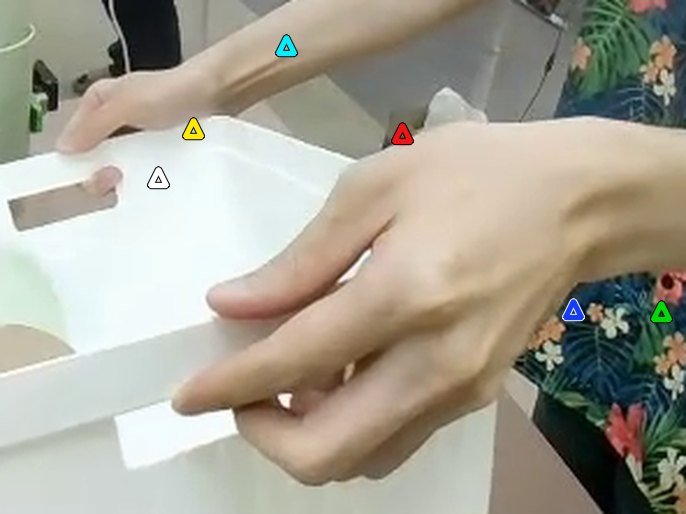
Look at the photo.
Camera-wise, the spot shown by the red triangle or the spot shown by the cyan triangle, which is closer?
spot shown by the cyan triangle
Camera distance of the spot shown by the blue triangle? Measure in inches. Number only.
31
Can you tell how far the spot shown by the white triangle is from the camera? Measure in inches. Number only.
23
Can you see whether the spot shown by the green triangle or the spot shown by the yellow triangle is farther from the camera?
spot shown by the green triangle
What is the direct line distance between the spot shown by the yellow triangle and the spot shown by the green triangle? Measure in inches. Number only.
17
